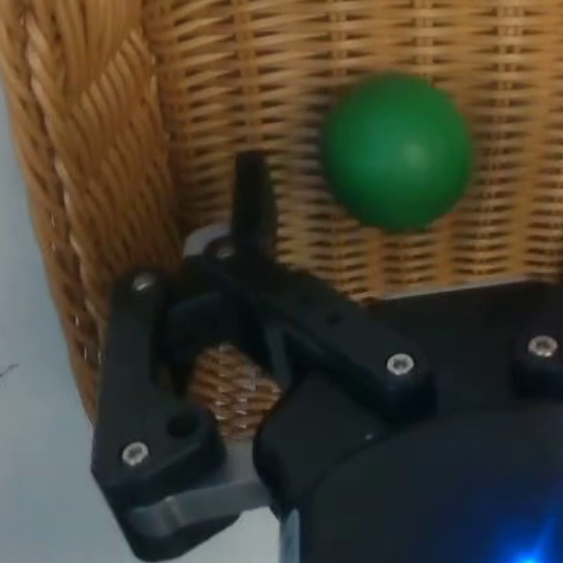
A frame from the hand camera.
### Would the green ball get closer to the centre if the camera's view shifted right?
yes

### Which side of the photo is the green ball not on, right or left?
left

